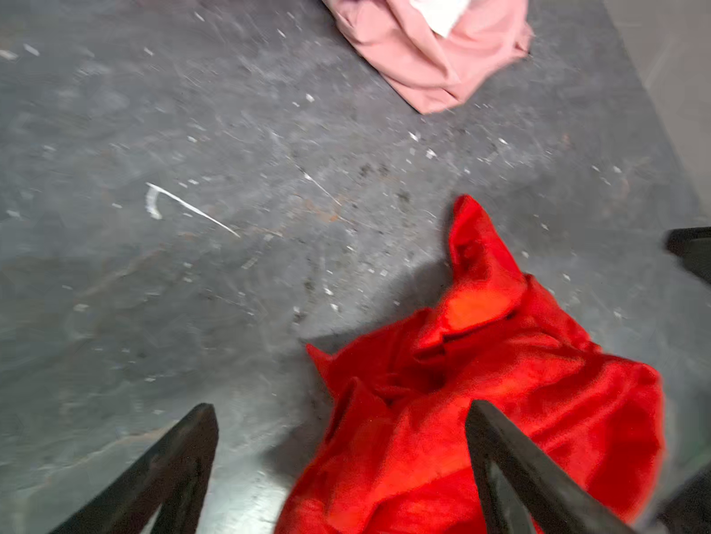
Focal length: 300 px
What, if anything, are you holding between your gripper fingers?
Nothing is clearly held
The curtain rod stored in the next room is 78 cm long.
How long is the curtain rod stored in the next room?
78 cm
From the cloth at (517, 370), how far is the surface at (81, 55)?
About 37.0 cm.
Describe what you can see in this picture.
A crumpled red cloth lies on a worn, scratched dark grey surface near two dark gripper fingers, with a pink cloth and something white at the top edge.
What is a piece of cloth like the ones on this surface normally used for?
A cloth like this is normally used for wiping or covering things.
